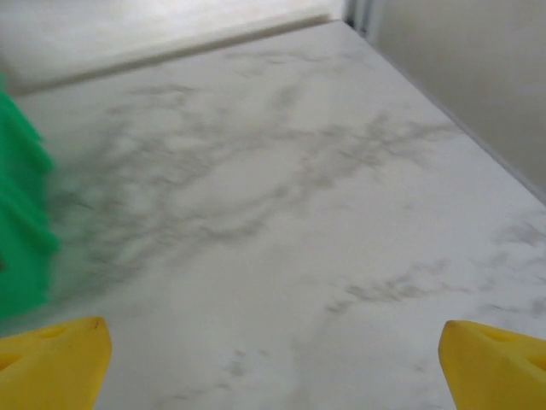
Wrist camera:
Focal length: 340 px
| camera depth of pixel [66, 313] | 9.0 in |
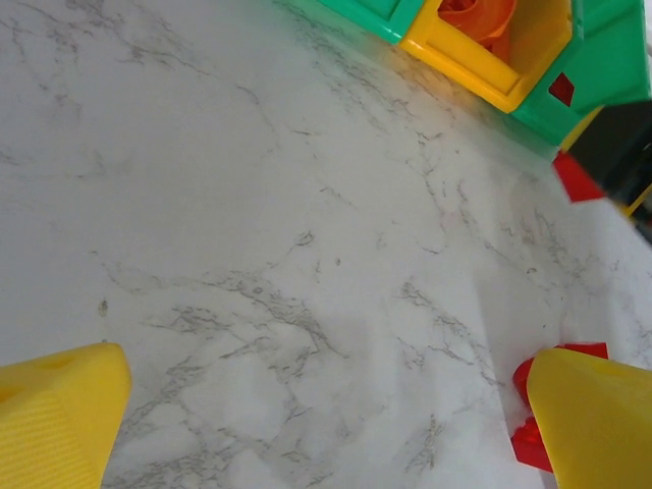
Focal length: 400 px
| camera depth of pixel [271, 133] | 9.9 in |
